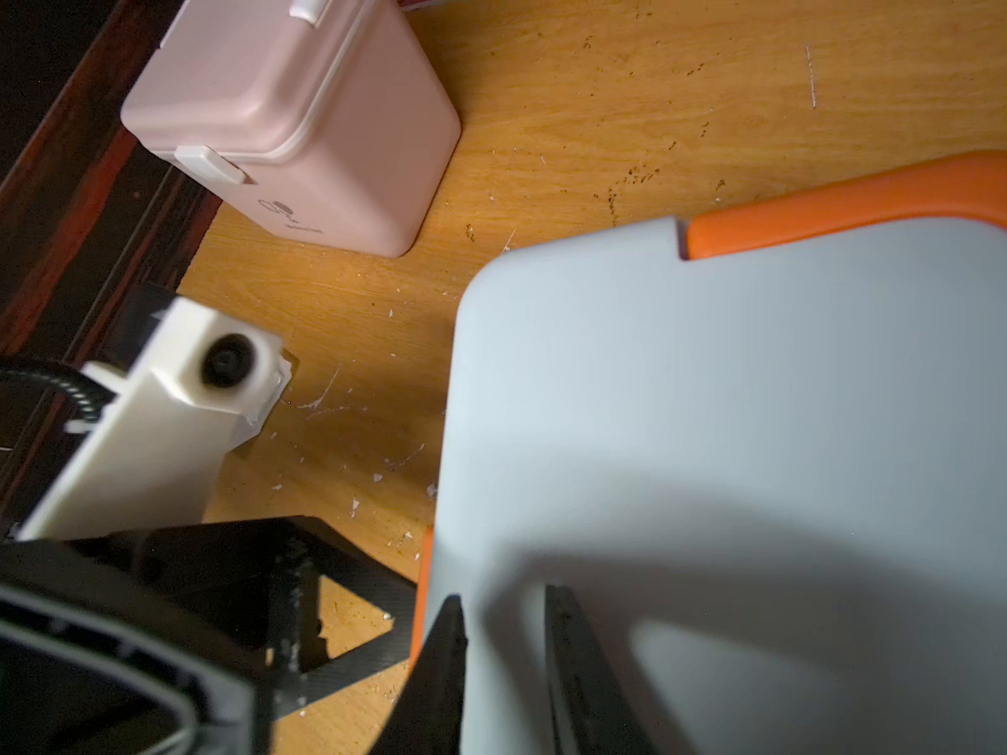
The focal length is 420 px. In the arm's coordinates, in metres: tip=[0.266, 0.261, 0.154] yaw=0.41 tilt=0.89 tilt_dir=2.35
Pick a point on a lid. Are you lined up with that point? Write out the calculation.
Lid: at (231, 87)
Where the gripper would land if lowered straight down: (507, 612)
Error right in the image: about -0.179 m
Error up in the image: about 0.249 m
Image right, in the arm's axes = (cos(yaw), sin(yaw)) = (cos(0.41), sin(0.41)) = (0.917, 0.399)
Image up, in the arm's axes = (-sin(yaw), cos(yaw)) = (-0.399, 0.917)
Move = error right * image right + error up * image up = -0.179 * (0.917, 0.399) + 0.249 * (-0.399, 0.917) = (-0.263, 0.157) m
Goal = tip + move = (0.266, 0.261) + (-0.263, 0.157) = (0.003, 0.418) m
Length of the move = sqrt((-0.263)^2 + 0.157^2) = 0.306 m
Lined up (within 0.02 m)? 0.306 >= 0.02, so no
